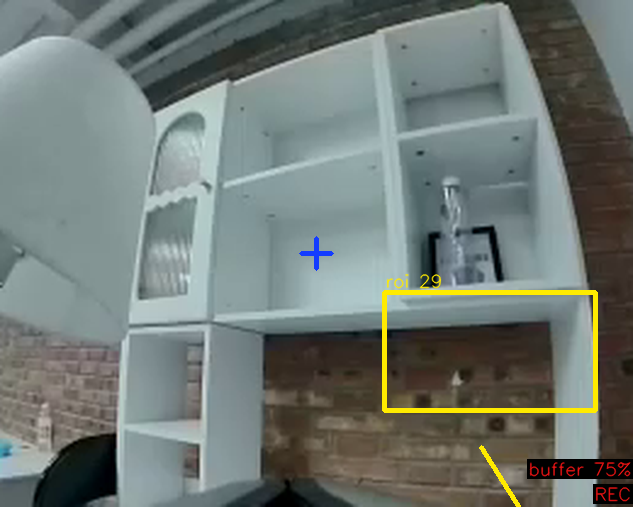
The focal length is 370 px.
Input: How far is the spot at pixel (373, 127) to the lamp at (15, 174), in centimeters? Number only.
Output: 95.4
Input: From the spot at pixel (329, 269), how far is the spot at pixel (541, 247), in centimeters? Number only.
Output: 49.4
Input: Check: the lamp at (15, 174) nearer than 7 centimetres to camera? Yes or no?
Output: No
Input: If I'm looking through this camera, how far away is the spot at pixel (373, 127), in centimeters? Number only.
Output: 100.1
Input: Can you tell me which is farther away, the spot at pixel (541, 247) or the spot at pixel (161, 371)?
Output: spot at pixel (161, 371)
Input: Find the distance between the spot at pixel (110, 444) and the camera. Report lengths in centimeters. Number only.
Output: 78.0
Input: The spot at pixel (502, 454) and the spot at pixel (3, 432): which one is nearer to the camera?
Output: spot at pixel (502, 454)
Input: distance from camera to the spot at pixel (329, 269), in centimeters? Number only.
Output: 94.3
